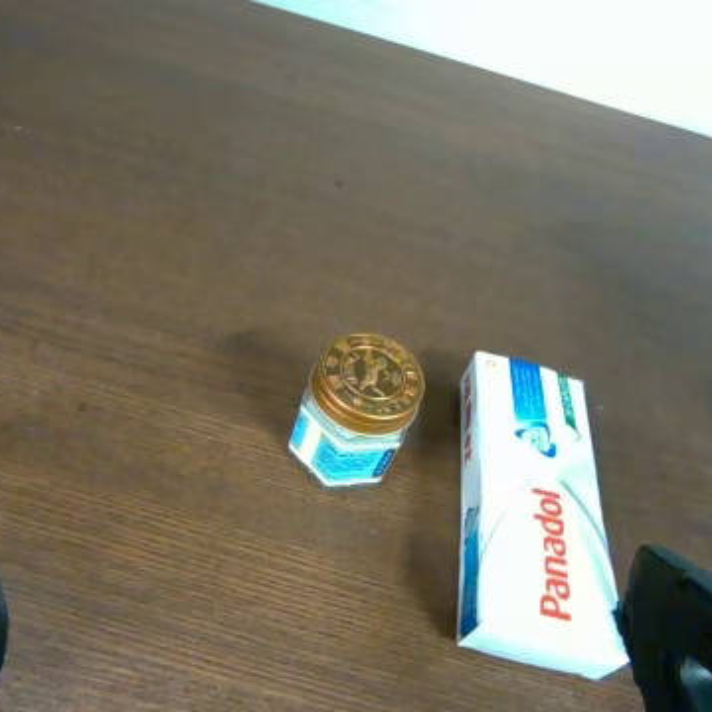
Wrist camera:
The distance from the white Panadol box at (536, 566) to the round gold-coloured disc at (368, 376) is 9 cm.
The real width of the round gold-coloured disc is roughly 4 cm.
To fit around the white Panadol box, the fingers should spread 5 cm.
